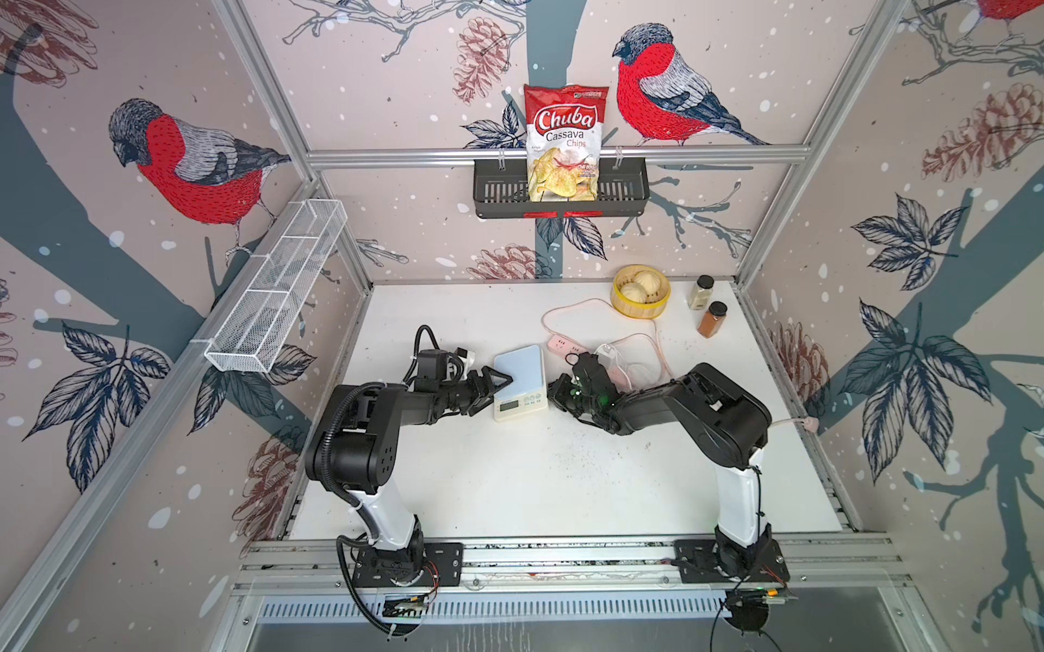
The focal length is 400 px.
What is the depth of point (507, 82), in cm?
86.1
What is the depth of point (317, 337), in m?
1.017
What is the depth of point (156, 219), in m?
0.602
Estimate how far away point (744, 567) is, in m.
0.658
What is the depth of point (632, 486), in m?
0.844
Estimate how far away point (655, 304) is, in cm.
111.1
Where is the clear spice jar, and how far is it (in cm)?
(698, 300), 112.3 cm
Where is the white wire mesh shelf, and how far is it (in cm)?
(263, 314), 74.5 cm
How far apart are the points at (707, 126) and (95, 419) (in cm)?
121.3
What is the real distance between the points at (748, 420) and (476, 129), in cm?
82.5
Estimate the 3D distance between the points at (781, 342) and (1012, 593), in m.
0.612
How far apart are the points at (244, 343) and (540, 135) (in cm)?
71.6
